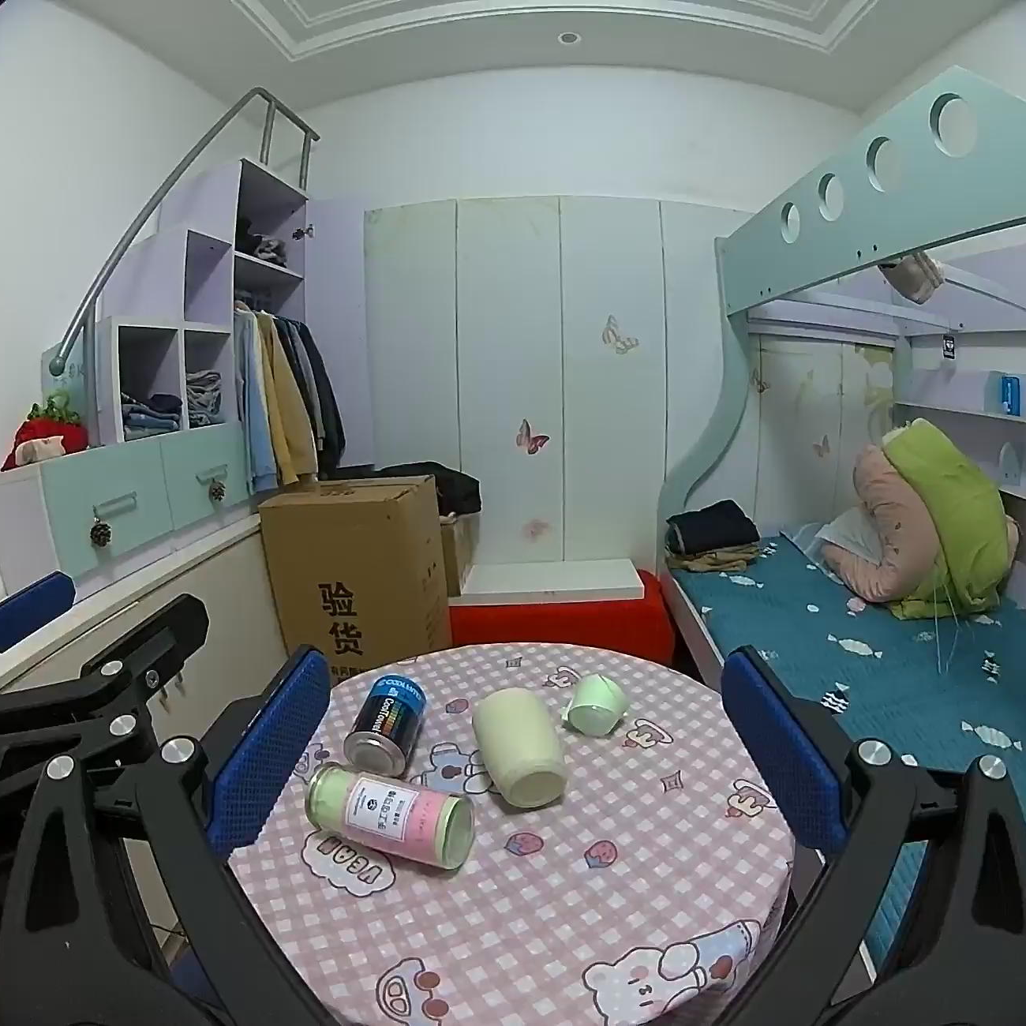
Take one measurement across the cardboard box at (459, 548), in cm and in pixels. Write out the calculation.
Physical size ~ 27.9 cm
Endpoints: (459, 515), (459, 595)
Size in pixels = 595 - 515 = 80 px
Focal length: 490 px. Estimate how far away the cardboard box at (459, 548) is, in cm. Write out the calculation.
Distance from the camera = focal length * physical size / size in pixels = 490 * 27.9 / 80 = 170.9 cm
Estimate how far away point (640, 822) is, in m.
0.361
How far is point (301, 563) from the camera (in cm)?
122.0
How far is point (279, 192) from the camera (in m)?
1.387
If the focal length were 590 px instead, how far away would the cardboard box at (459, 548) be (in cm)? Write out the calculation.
Distance from the camera = focal length * physical size / size in pixels = 590 * 27.9 / 80 = 205.8 cm
